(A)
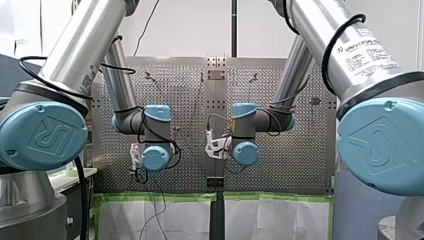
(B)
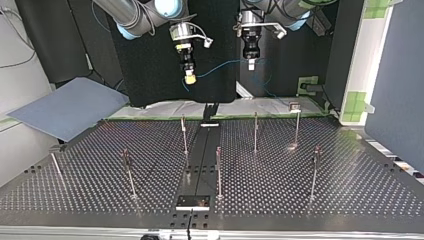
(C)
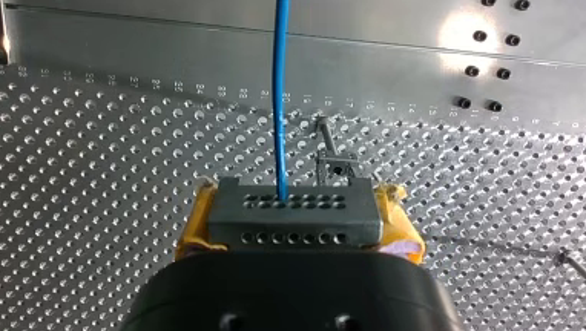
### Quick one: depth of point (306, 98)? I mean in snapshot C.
0.457 m

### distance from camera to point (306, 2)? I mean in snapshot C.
0.426 m

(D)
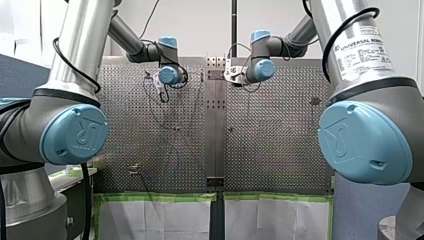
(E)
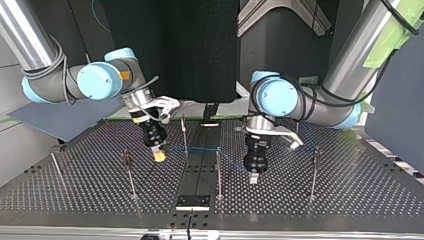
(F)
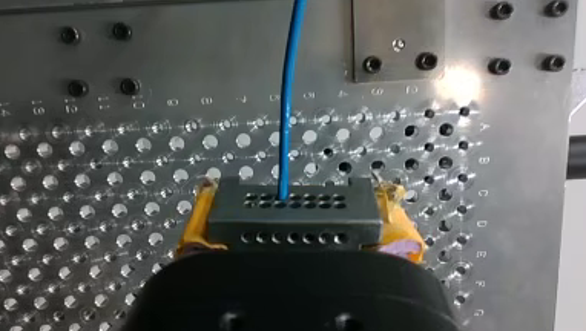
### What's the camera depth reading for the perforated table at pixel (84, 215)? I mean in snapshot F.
0.290 m

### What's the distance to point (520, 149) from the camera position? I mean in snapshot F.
0.279 m

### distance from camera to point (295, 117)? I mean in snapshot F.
0.277 m

